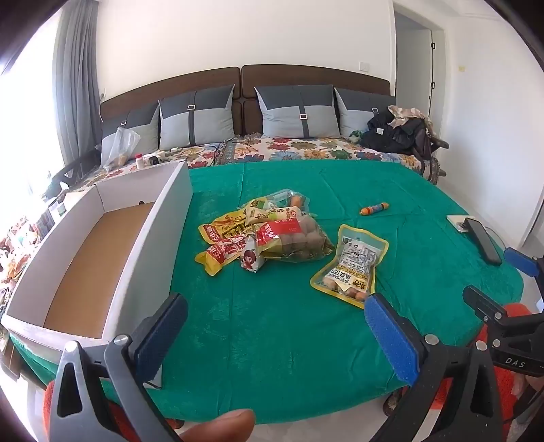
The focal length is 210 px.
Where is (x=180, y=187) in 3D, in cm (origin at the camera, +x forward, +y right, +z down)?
(41.4, -20.6, -10.1)

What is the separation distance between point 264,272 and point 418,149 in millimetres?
1404

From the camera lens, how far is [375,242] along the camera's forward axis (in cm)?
33.2

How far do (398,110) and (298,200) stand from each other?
54.50 inches

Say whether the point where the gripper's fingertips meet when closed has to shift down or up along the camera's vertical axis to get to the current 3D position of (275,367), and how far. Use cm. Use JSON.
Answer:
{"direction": "down", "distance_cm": 11.4}

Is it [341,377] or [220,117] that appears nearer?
[341,377]

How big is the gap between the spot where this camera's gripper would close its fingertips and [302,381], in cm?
14.0

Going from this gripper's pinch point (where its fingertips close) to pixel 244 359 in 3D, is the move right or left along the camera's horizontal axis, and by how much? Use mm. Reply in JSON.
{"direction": "left", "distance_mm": 35}

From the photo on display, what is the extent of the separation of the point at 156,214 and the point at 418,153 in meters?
1.50

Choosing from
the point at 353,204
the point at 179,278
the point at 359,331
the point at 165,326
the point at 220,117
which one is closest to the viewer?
the point at 165,326

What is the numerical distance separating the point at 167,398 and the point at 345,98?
1.75 metres

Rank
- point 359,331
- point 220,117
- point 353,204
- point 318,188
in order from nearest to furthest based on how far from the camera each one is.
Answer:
point 359,331 → point 353,204 → point 318,188 → point 220,117

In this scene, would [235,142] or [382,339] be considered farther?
[235,142]

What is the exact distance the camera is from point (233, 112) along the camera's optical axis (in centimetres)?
131.2

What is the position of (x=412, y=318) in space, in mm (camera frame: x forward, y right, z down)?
(231, 194, 118)

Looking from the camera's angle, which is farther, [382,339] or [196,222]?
[196,222]

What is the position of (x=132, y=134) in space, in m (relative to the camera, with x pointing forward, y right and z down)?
(1.099, -1.001, -0.704)

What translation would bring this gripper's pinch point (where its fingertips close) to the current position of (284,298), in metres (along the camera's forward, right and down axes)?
(0.148, 0.013, 0.054)

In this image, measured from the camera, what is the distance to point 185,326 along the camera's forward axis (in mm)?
240

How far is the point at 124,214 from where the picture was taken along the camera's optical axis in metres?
0.47

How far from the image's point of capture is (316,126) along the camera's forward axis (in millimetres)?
1290

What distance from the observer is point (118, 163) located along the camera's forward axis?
109.1cm

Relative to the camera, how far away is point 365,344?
21.4cm

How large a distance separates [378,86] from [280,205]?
5.544 feet

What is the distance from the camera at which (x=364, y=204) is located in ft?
1.55

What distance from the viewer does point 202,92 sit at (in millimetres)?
1152

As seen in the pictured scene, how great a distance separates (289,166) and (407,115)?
1.17 m
